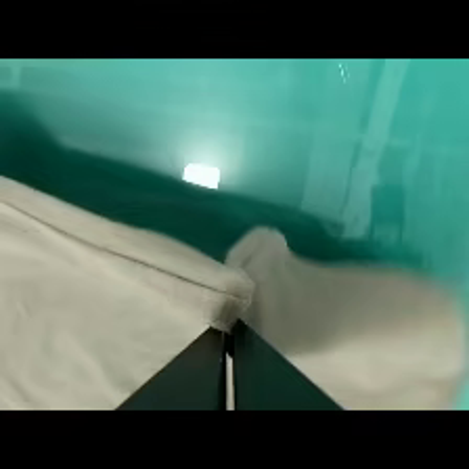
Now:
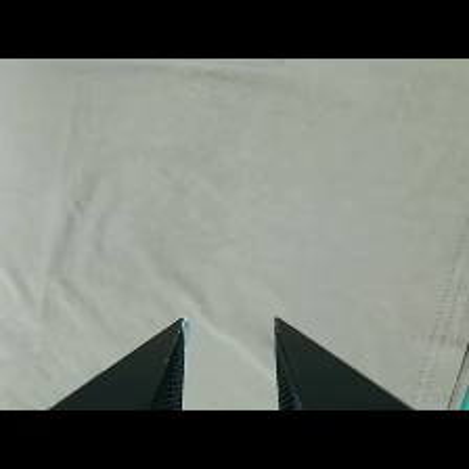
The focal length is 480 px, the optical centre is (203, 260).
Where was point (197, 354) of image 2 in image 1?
out of view
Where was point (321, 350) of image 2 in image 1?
on the gripper
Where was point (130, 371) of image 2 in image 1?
on the gripper
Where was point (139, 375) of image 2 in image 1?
on the gripper
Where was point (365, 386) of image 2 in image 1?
on the gripper
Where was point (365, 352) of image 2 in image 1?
out of view
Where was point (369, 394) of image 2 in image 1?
on the gripper
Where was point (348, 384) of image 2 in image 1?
on the gripper
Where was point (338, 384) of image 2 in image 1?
on the gripper
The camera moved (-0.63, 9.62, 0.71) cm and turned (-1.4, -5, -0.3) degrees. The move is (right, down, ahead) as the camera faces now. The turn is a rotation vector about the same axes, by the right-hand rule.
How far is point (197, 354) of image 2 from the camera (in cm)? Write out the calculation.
In image 1: out of view, so can't triangulate
Depth ~ 41.9 cm
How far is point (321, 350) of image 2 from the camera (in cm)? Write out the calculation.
In image 1: it moves with the camera, so can't triangulate
Depth ~ 13.8 cm
